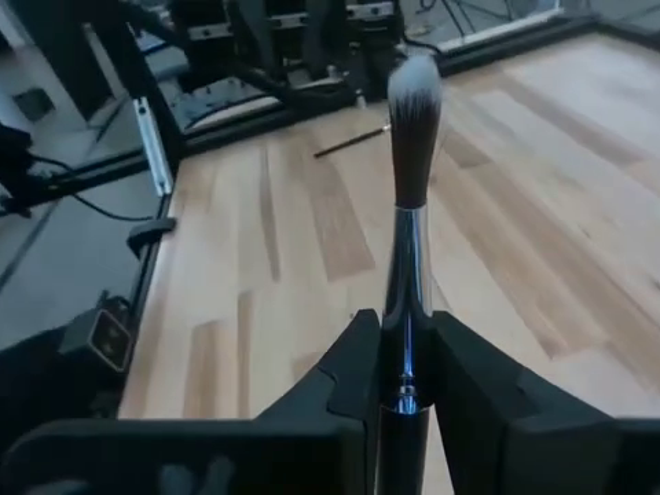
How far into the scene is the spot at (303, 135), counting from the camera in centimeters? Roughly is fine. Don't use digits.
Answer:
Seventy centimetres
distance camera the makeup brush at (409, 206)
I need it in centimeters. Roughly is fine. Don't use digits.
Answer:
Nine centimetres
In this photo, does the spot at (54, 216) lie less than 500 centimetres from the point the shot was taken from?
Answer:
Yep
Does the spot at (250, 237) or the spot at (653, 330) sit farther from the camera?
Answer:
The spot at (250, 237)
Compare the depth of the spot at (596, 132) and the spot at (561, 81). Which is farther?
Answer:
The spot at (561, 81)
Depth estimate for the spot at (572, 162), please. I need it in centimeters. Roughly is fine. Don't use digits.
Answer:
Forty-six centimetres
